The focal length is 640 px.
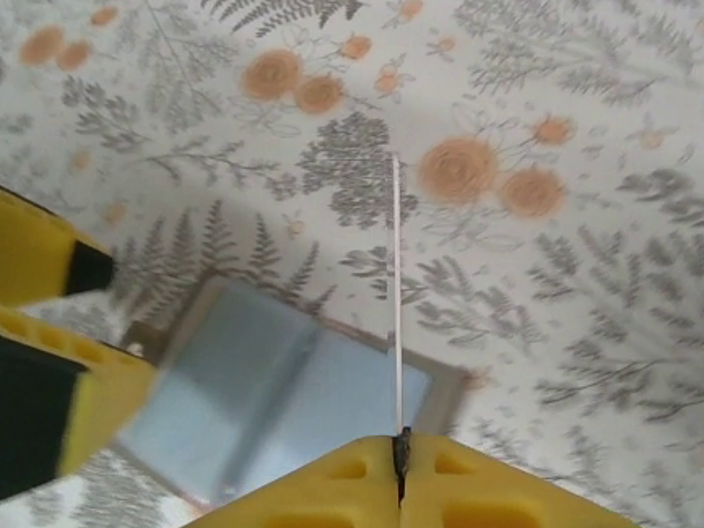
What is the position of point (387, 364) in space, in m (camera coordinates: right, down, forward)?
(0.017, 0.046, 0.294)

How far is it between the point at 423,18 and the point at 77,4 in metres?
0.29

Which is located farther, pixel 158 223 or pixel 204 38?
pixel 204 38

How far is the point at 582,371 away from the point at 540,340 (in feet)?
0.07

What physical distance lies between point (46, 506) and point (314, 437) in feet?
0.48

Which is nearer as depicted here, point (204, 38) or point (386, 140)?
point (386, 140)

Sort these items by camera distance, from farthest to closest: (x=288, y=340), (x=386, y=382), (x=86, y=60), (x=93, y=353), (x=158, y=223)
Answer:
(x=86, y=60) > (x=158, y=223) > (x=288, y=340) > (x=386, y=382) > (x=93, y=353)

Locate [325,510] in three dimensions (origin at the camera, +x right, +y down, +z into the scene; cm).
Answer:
(-0.3, 2.8, 7.3)

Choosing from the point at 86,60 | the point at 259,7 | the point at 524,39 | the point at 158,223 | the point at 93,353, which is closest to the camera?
the point at 93,353

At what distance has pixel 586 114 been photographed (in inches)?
12.59

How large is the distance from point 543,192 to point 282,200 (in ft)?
0.47

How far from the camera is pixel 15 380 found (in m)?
0.17

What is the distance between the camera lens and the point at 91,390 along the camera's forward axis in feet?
0.61

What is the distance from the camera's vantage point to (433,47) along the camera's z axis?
0.37 m

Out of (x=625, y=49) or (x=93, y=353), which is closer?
(x=93, y=353)

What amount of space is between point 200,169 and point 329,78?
9.6 cm

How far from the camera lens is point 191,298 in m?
0.35

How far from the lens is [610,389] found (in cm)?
26.5

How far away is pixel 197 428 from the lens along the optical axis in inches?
12.04

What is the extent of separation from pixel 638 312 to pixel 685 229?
0.05m

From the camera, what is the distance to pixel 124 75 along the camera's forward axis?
44.8 cm

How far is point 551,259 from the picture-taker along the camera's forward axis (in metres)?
0.29

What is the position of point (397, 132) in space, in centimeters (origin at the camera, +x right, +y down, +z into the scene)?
(2.6, -7.4, 35.3)
